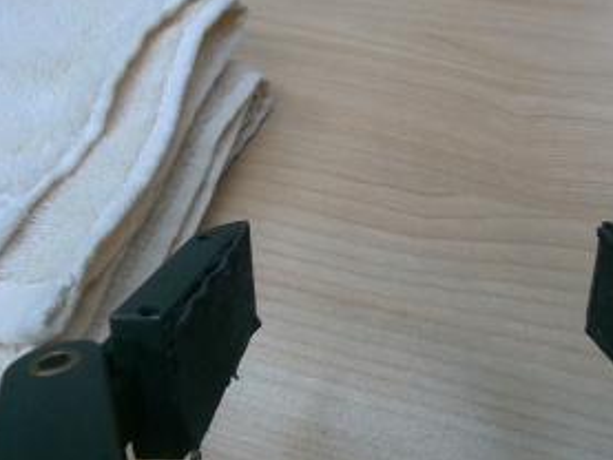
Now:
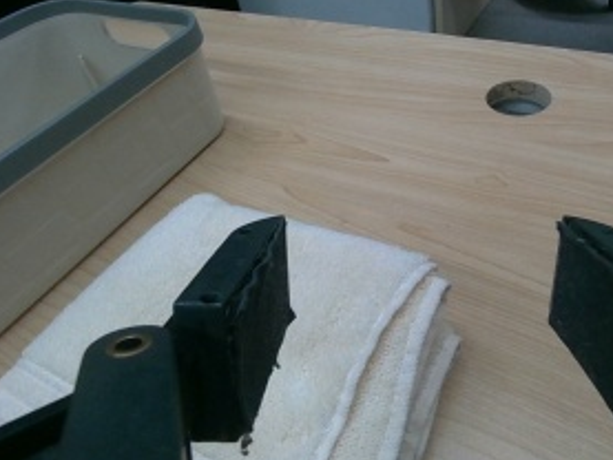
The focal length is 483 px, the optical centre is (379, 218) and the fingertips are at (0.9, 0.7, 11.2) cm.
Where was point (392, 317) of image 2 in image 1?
[161, 23]
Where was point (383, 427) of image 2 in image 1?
[149, 132]
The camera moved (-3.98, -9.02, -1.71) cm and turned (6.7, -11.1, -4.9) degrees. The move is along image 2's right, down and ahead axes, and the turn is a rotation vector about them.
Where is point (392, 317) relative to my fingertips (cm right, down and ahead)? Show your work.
Same point in image 1: (161, 23)
Lens distortion: small
Corrected for the turn = (161, 23) rotated by (-6.7, 11.1, 4.9) degrees = (285, 83)
Parallax in y = 83 − 317 = -234 px
Pixels from centre = 83 − 218 = -135 px
Depth = (focal length × move down − pixels from centre × move ahead) / parallax = (483 × (-9.02) − (-135) × (-1.71)) / (-234) = (-4356.66 − 230.85) / (-234) = -4587.51 / (-234) = 19.6 cm
Right of the camera = (x − centre x) × depth / focal length = (392 − 379) × 19.6 / 483 = 0.5 cm
Down from the camera = (y − centre y) × depth / focal length = (317 − 218) × 19.6 / 483 = 4.0 cm
From the fingertips = (right, down, depth) − fingertips = (0.5, 4.0, 19.6) − (0.9, 0.7, 11.2) = (-0.4, 3.3, 8.4) cm
Would closing now pinch that exact spot? no
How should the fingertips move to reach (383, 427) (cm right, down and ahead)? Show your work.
Same point in image 1: (149, 132)
Lens distortion: small
Corrected for the turn = (149, 132) rotated by (-6.7, 11.1, 4.9) degrees = (263, 179)
Parallax in y = 179 − 427 = -248 px
Pixels from centre = 179 − 218 = -39 px
Depth = (focal length × move down − pixels from centre × move ahead) / parallax = (483 × (-9.02) − (-39) × (-1.71)) / (-248) = (-4356.66 − 66.69) / (-248) = -4423.35 / (-248) = 17.8 cm
Right of the camera = (x − centre x) × depth / focal length = (383 − 379) × 17.8 / 483 = 0.1 cm
Down from the camera = (y − centre y) × depth / focal length = (427 − 218) × 17.8 / 483 = 7.7 cm
From the fingertips = (right, down, depth) − fingertips = (0.1, 7.7, 17.8) − (0.9, 0.7, 11.2) = (-0.8, 7.0, 6.6) cm
Would closing now pinch that exact spot? no
